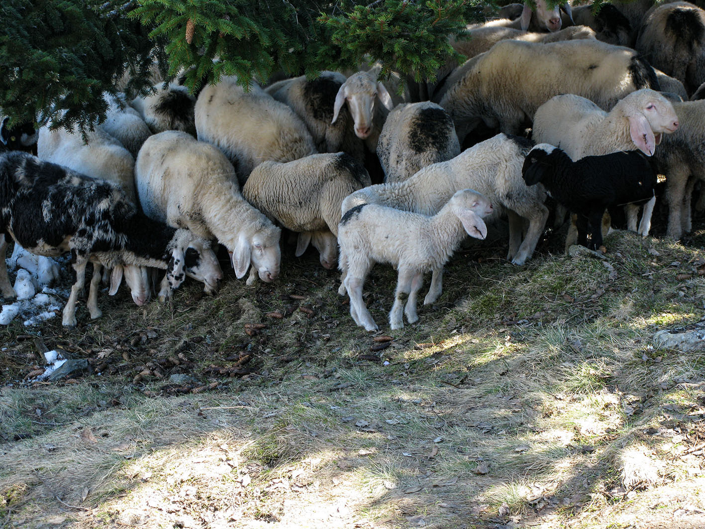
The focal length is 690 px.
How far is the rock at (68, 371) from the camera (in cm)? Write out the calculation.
Endpoints: (48, 377), (92, 368)
Real size ≈ 39.2 cm
Size in pixels = sqrt((92 - 48)^2 + (377 - 368)^2) = 45 px
Distance = focal length * real size / size in pixels = 690 * 39.2 / 45 = 601.1 cm
